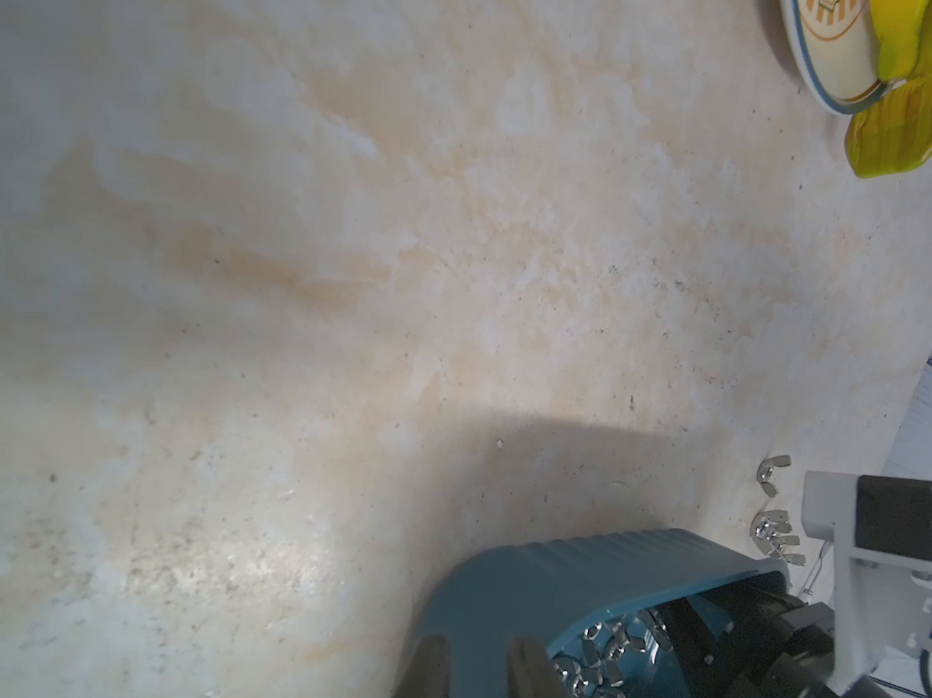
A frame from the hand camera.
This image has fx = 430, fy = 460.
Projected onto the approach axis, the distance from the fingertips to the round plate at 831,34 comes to 23.1 centimeters.
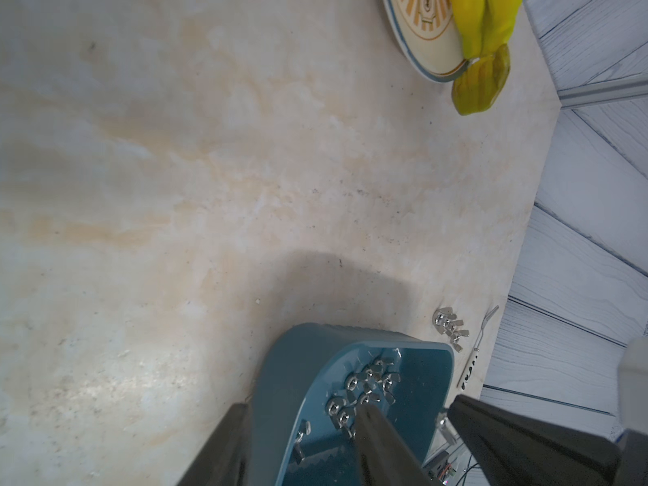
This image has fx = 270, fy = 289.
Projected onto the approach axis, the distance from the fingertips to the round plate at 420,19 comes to 24.2 centimeters.
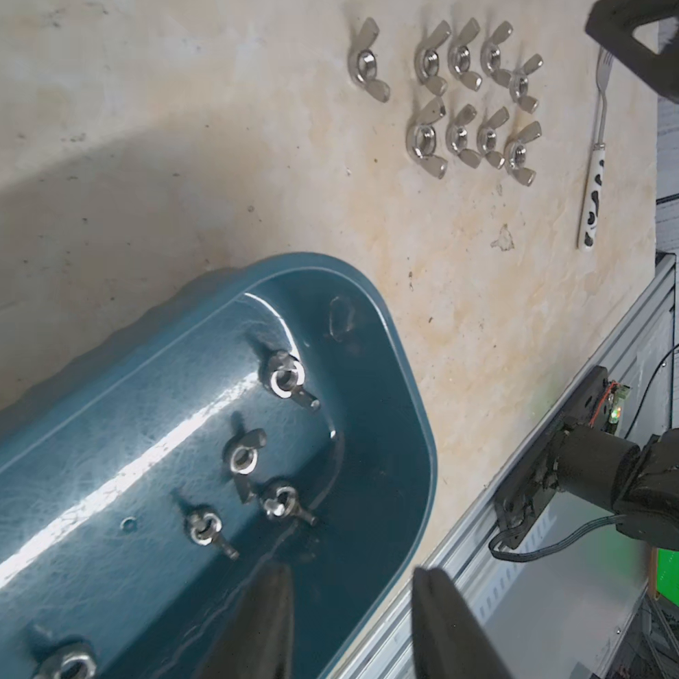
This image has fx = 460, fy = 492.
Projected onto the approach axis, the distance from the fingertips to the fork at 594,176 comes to 34.8 centimeters.
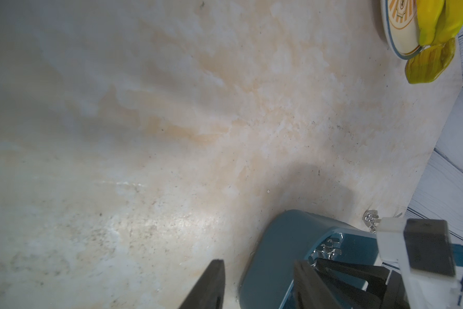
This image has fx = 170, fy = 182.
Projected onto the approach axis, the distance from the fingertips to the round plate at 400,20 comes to 22.7 centimeters.
